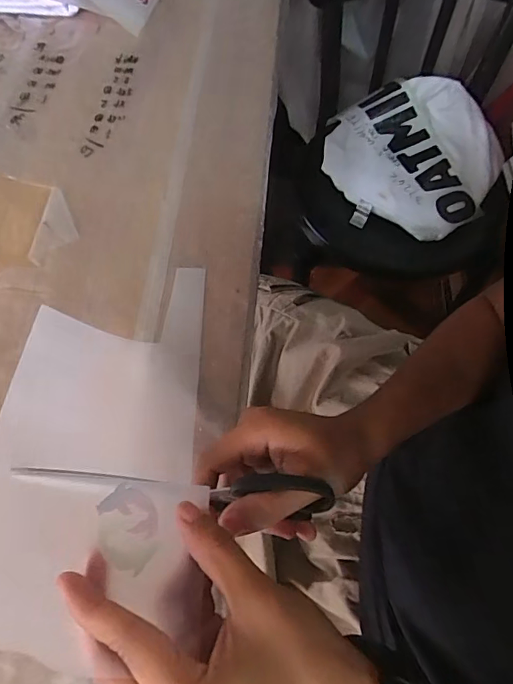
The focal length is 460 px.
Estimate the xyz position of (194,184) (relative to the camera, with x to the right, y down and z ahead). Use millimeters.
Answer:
(-58, -148, 426)

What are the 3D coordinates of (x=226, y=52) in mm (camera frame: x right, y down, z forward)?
(-34, -324, 501)

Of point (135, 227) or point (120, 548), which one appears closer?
point (120, 548)

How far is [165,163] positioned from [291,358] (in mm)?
305

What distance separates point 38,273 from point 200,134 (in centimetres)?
20.6

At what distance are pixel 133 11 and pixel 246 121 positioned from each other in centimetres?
21.0

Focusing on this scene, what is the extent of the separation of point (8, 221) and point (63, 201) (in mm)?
52

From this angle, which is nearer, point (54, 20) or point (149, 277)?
point (149, 277)

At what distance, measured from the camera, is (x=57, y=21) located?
51.7 centimetres

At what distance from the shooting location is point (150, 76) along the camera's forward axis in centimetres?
48.4

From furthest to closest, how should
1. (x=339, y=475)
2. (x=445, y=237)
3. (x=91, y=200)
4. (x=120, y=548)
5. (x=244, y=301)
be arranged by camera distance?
(x=445, y=237), (x=91, y=200), (x=244, y=301), (x=339, y=475), (x=120, y=548)

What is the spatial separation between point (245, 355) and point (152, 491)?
0.446 feet

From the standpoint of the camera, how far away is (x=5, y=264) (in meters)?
0.393

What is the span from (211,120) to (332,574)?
0.490 meters

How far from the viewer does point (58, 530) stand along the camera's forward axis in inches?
9.66

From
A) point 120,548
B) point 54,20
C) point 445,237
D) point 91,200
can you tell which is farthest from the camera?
point 445,237

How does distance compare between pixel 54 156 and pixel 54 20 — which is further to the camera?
pixel 54 20

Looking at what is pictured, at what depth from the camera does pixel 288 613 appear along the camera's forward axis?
227 millimetres

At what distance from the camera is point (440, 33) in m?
0.826

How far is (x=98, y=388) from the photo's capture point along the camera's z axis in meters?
0.323

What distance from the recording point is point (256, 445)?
292mm

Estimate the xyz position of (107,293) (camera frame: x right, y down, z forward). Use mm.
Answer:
(-125, -41, 385)

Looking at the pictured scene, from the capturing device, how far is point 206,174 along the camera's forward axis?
432 mm
